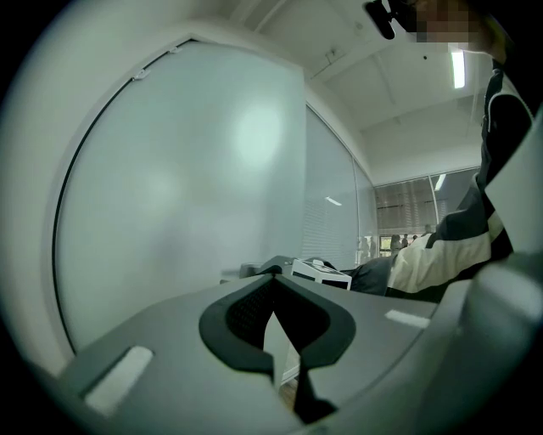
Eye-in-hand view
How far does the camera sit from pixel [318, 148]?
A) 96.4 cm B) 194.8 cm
A)
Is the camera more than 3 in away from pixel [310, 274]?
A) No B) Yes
B)
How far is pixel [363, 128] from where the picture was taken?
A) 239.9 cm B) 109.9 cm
A)
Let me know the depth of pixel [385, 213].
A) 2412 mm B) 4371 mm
A)
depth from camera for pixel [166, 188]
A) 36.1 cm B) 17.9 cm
A)
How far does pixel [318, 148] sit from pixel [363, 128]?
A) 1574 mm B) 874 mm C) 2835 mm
C)
